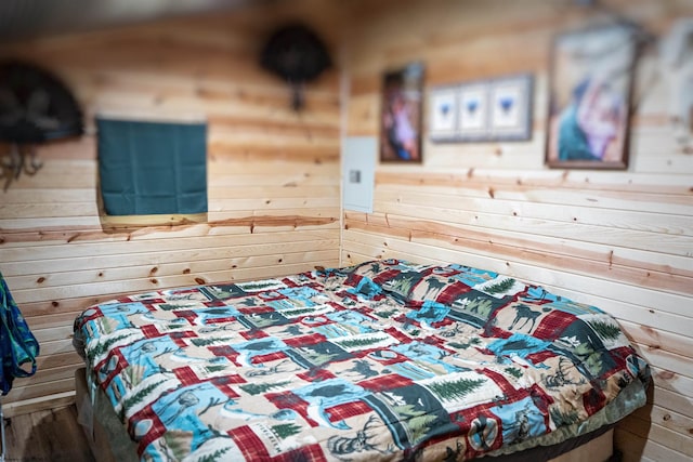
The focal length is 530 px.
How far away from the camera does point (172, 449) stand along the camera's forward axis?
1.27 meters

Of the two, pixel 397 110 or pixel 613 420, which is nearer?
pixel 613 420

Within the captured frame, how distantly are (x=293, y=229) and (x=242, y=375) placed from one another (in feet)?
4.58

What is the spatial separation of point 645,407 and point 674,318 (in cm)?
35

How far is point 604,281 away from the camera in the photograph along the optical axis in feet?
6.33

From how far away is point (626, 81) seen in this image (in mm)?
1460

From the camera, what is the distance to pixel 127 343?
1803mm

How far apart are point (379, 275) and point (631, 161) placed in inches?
45.3

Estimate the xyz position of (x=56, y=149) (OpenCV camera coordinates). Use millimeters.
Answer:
(-1044, -293, 1903)

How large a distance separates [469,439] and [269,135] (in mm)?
1598

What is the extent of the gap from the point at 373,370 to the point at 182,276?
4.48 ft

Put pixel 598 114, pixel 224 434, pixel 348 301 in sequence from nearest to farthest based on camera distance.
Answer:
pixel 224 434
pixel 598 114
pixel 348 301

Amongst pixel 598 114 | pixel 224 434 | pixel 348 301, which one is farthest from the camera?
pixel 348 301

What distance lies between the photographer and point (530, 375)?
1.62 m

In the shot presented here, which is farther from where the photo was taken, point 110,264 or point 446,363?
point 110,264

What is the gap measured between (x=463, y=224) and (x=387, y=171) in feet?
1.64

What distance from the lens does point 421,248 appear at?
103 inches

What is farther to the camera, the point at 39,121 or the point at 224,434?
the point at 39,121

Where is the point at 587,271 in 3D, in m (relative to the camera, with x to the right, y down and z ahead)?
(0.90, 0.15, 1.98)

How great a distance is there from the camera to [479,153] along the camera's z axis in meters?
2.21

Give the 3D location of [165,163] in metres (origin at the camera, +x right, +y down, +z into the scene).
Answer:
(-0.75, -0.28, 2.18)

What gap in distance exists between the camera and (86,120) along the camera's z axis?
185 cm

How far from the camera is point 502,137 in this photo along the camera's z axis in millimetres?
2037
